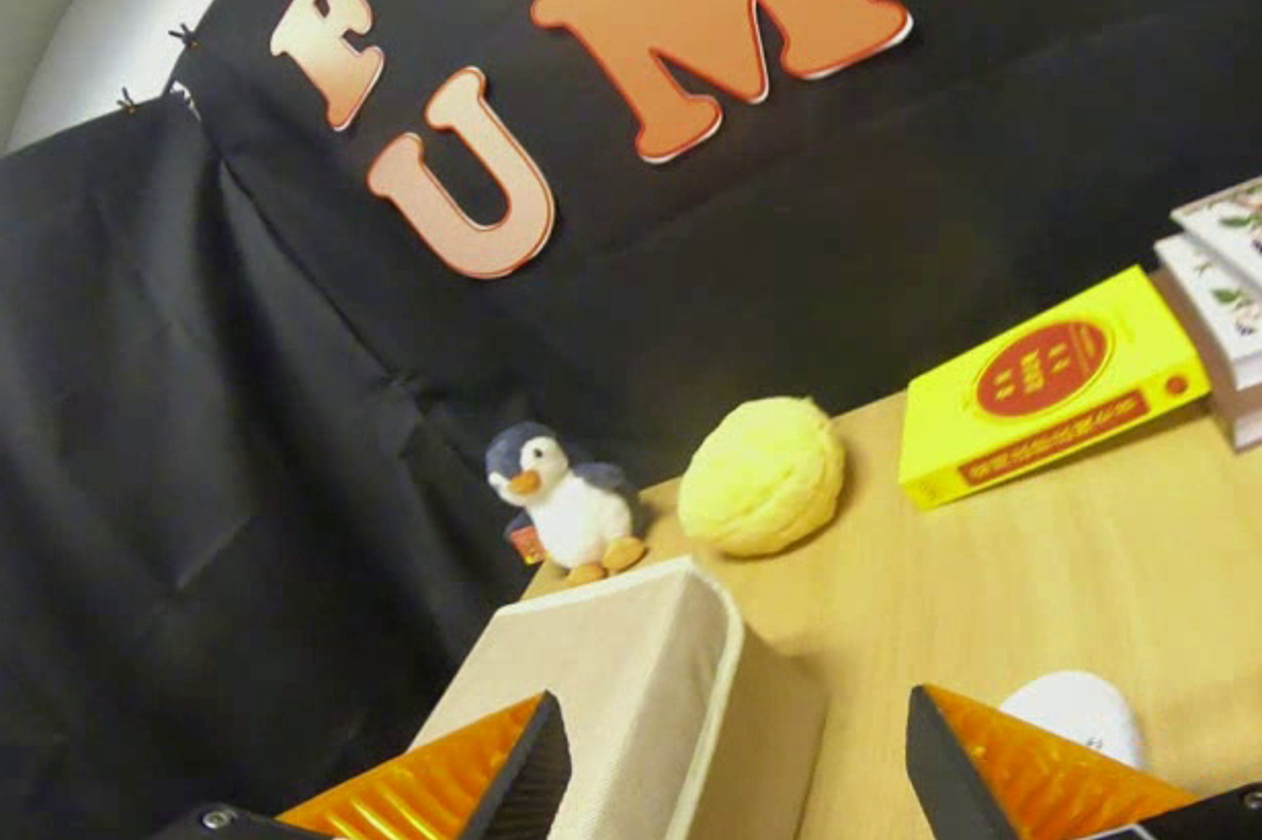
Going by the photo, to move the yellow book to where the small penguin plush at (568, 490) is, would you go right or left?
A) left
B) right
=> A
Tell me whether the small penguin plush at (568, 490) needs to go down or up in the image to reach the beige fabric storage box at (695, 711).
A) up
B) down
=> B
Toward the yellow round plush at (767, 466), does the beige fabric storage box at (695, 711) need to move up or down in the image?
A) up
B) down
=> A
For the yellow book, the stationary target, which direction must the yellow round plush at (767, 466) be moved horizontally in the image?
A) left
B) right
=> B
